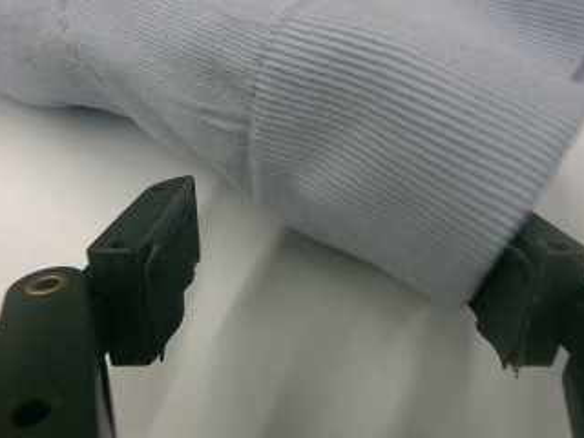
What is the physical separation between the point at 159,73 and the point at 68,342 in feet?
0.29

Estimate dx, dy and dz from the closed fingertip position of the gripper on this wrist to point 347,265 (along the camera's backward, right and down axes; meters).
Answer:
(-0.003, 0.006, 0.011)

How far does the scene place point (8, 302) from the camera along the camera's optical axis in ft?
0.21

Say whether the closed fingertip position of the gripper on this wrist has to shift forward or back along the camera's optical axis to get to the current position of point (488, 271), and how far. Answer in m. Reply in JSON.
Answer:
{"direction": "back", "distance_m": 0.030}

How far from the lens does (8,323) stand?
0.06 meters

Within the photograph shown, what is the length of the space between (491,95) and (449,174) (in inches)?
0.75

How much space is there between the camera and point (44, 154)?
0.16 m

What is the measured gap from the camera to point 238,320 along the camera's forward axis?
112mm

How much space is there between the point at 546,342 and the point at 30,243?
0.15m

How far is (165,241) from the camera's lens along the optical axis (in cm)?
8.1

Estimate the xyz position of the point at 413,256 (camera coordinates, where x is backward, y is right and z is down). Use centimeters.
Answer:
(-9.9, 3.0, 0.9)

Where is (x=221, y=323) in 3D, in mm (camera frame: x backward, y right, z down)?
(-112, -20, 30)

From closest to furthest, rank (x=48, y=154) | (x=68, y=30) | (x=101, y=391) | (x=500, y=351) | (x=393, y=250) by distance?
(x=101, y=391) < (x=500, y=351) < (x=393, y=250) < (x=68, y=30) < (x=48, y=154)

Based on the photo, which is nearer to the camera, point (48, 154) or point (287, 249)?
point (287, 249)

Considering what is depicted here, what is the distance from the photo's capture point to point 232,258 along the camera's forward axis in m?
0.12

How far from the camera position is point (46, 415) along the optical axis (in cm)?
4.9

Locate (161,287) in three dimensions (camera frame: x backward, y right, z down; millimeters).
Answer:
(-78, -26, 14)

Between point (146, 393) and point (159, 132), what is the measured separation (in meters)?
0.08

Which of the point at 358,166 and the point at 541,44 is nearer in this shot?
the point at 358,166

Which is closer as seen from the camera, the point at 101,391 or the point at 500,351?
the point at 101,391

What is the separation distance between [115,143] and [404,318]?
0.12 m

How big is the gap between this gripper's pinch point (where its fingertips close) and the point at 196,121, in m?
0.05

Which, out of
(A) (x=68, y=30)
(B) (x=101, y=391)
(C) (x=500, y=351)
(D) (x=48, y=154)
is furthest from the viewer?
(D) (x=48, y=154)

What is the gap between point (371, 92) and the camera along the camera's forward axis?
0.09 m

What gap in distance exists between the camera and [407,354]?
0.10 meters

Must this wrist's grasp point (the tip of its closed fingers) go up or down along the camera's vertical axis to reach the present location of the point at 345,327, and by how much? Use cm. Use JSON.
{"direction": "down", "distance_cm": 2.7}
